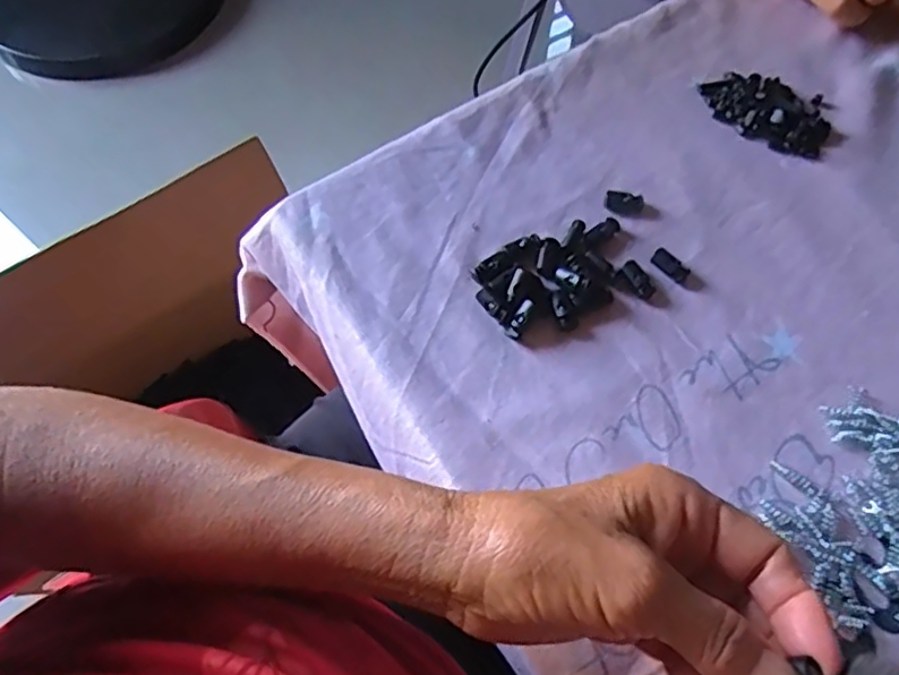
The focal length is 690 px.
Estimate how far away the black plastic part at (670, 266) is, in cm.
36.1
